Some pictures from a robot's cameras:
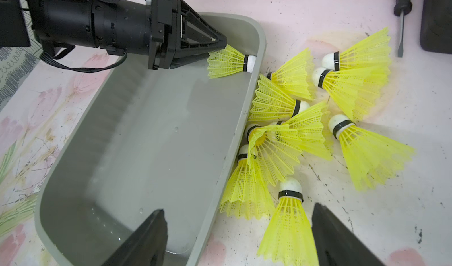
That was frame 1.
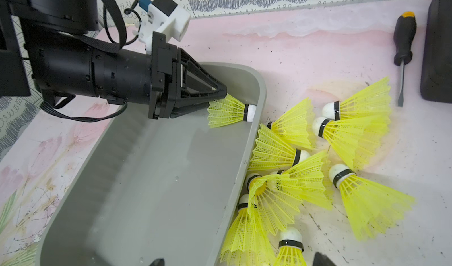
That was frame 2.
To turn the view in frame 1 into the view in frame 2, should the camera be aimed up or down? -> up
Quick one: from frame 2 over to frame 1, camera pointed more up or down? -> down
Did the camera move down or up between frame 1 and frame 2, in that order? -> up
